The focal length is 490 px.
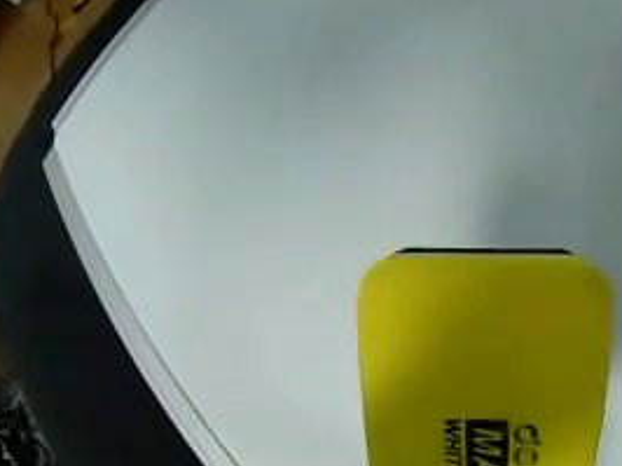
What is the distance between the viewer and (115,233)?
28.9 cm

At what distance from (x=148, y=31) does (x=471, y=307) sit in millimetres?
322

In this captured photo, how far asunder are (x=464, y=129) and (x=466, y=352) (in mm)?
144

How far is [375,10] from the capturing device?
0.240m

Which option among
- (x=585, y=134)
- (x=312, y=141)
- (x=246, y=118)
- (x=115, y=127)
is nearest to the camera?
(x=585, y=134)

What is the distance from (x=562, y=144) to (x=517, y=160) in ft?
0.068

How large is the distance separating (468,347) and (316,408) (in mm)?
142

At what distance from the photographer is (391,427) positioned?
0.291 feet

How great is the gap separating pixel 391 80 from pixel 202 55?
12.9cm

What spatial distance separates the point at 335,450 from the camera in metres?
0.204

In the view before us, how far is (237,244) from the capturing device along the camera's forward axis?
0.245 m

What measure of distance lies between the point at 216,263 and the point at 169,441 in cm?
10.0

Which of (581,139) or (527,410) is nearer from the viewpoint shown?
(527,410)

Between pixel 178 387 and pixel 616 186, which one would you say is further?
pixel 178 387

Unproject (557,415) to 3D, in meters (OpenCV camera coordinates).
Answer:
(0.043, 0.034, 0.077)

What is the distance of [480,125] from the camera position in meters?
0.202

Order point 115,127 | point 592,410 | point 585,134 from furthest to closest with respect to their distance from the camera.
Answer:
point 115,127
point 585,134
point 592,410

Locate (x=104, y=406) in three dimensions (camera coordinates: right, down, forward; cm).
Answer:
(-13.5, 9.8, 27.4)

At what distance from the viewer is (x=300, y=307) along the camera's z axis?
0.223 metres

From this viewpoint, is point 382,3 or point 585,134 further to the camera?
point 382,3

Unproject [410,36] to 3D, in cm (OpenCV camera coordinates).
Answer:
(4.3, -9.7, 22.7)

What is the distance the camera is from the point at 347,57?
24.0cm

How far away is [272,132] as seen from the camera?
24.9cm
